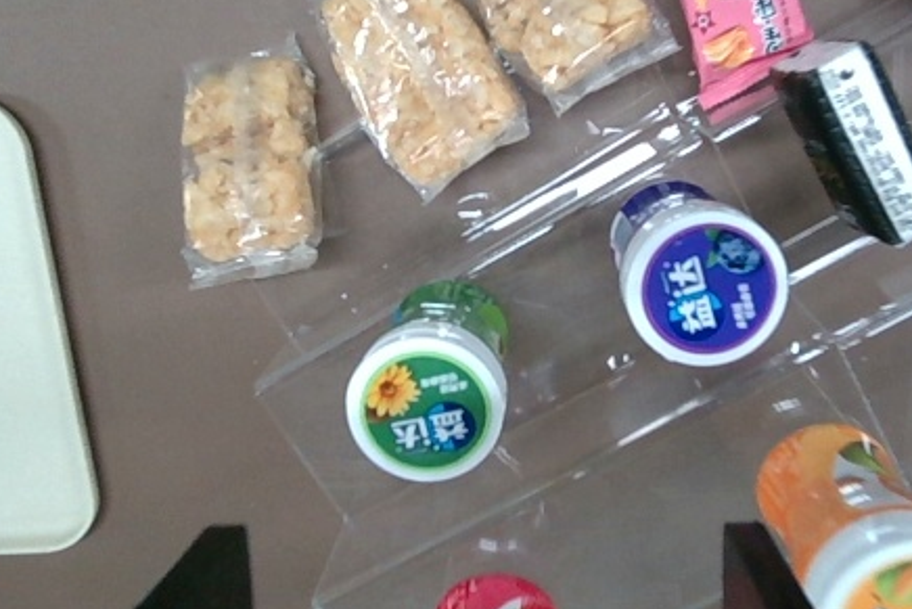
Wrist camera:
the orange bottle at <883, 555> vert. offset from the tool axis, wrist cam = Down 40 millimetres
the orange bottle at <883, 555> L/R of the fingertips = Right
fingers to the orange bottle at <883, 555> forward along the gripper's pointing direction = 65 millimetres
